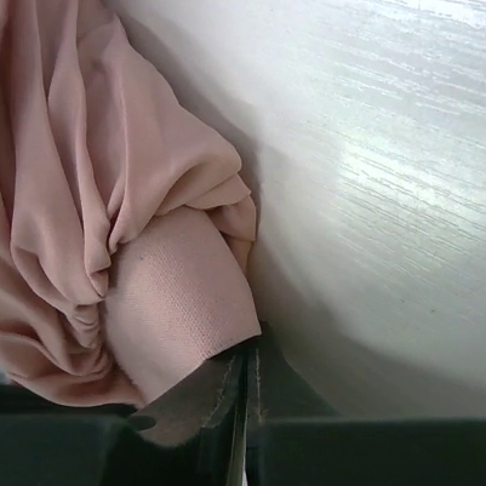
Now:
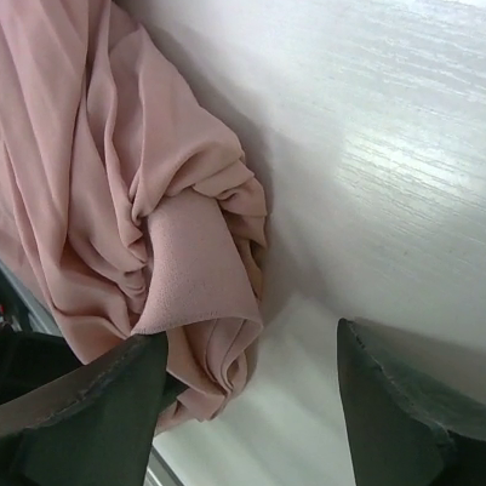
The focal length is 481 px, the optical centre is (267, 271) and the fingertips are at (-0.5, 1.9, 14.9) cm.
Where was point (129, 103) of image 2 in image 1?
[97, 101]
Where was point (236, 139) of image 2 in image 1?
[235, 152]
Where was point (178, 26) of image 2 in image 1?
[165, 25]
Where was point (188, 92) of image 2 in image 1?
[171, 95]
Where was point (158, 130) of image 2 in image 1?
[143, 136]
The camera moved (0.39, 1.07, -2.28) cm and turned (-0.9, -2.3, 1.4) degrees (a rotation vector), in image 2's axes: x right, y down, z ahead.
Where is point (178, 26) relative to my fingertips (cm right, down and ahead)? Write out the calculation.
In image 1: (165, 25)
Lens distortion: small
Corrected for the turn = (165, 25) rotated by (0.9, 2.3, -1.4) degrees = (178, 20)
Shift in y = 20 − 26 = -6 px, too small to triangulate
Estimated depth ≈ 16.5 cm
Right of the camera = (x − centre x) × depth ÷ focal length = (178 − 267) × 16.5 ÷ 481 = -3.1 cm
Down from the camera = (y − centre y) × depth ÷ focal length = (26 − 271) × 16.5 ÷ 481 = -8.4 cm
Offset = (right, down, depth) − fingertips = (-3.1, -8.4, 16.5) − (-0.5, 1.9, 14.9) = (-2.6, -10.3, 1.6) cm
Is that point where the fingertips would close? no
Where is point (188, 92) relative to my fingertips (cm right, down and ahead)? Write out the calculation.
In image 1: (171, 95)
Lens distortion: small
Corrected for the turn = (171, 95) rotated by (0.9, 2.3, -1.4) degrees = (186, 90)
Shift in x = 186 − 188 = -2 px, too small to triangulate
Estimated depth ≈ 15.6 cm
Right of the camera = (x − centre x) × depth ÷ focal length = (188 − 267) × 15.6 ÷ 481 = -2.6 cm
Down from the camera = (y − centre y) × depth ÷ focal length = (92 − 271) × 15.6 ÷ 481 = -5.8 cm
Offset = (right, down, depth) − fingertips = (-2.6, -5.8, 15.6) − (-0.5, 1.9, 14.9) = (-2.1, -7.7, 0.7) cm
Is that point where the fingertips would close? no
